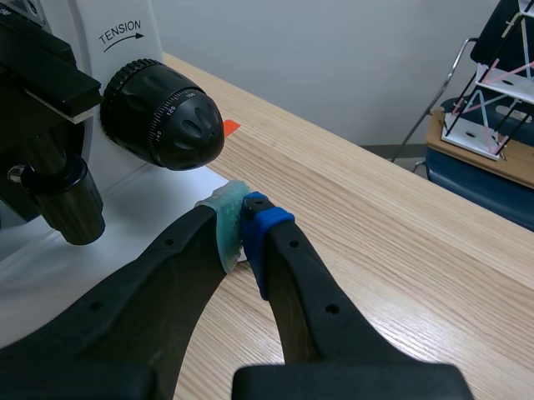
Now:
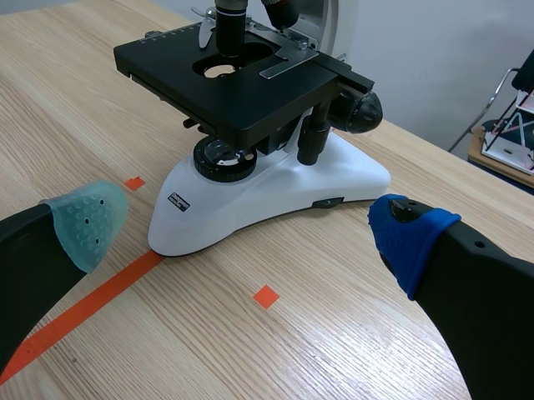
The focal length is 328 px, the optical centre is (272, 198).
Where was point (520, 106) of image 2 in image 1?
[480, 82]
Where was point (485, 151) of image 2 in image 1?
[445, 136]
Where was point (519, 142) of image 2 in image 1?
[482, 123]
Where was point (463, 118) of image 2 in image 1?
[421, 98]
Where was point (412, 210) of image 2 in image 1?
on the gripper
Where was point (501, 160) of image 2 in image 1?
[463, 145]
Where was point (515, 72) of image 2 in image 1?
[473, 43]
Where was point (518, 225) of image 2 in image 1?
[480, 268]
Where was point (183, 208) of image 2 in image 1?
out of view
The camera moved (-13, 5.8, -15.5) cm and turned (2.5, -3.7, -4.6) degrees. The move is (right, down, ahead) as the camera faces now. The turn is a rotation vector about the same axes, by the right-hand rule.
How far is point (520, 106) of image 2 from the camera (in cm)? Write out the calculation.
In image 1: (480, 82)
Lens distortion: small
With the camera's turn undone = (480, 82) rotated by (-2.5, 3.7, 4.6) degrees = (516, 111)
Disparity in y = 111 - 106 = 5 px, too small to triangulate
Estimated depth: about 105.4 cm
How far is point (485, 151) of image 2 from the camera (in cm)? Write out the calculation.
In image 1: (445, 136)
Lens distortion: small
With the camera's turn undone = (445, 136) rotated by (-2.5, 3.7, 4.6) degrees = (476, 164)
Disparity in y = 164 - 151 = 13 px
Pixels from centre = 164 - 198 = -34 px
Depth = (focal length * move down - pixels from centre * move ahead) / disparity = (328 * 5.8 - (-34) * (-15.5)) / 13 = (1902.4 - 527) / 13 = 1375.4 / 13 = 105.8 cm
